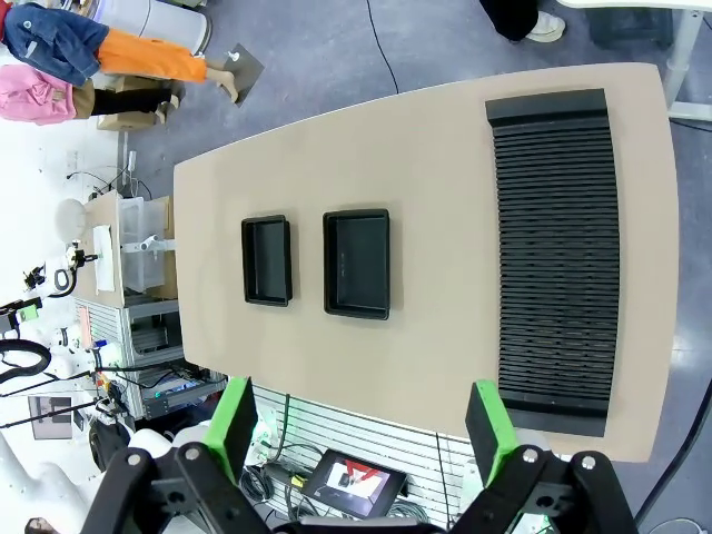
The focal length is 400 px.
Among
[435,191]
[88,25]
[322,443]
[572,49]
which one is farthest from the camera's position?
[88,25]

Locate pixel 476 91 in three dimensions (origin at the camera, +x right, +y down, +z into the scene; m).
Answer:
(0.194, -0.296, 0.566)

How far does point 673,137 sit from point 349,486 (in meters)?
1.479

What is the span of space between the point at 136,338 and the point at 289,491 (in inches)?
70.12

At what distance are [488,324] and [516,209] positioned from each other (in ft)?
0.603

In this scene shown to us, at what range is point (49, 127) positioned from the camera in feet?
8.409

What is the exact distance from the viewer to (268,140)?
0.839 m

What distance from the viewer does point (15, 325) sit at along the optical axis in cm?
47.7

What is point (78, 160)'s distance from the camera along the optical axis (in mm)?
2860

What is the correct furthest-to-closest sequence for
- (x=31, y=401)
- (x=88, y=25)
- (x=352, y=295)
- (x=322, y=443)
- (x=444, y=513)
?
(x=31, y=401) → (x=88, y=25) → (x=322, y=443) → (x=444, y=513) → (x=352, y=295)

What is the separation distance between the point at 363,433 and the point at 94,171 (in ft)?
11.316

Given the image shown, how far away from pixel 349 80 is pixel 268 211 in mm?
1164

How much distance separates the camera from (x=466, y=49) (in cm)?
138.5

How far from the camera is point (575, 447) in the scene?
1.707ft

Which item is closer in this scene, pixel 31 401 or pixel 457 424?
pixel 457 424

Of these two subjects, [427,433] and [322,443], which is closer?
[427,433]

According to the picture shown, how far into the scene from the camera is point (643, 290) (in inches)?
17.76

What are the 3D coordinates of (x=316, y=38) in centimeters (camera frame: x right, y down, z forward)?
(-19.7, -123.1, 178.7)

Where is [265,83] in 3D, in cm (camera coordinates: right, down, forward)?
(-50.4, -109.2, 202.5)

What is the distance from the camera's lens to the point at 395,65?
1570 millimetres

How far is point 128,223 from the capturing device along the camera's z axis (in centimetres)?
209.4

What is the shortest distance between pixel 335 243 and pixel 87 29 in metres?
1.974
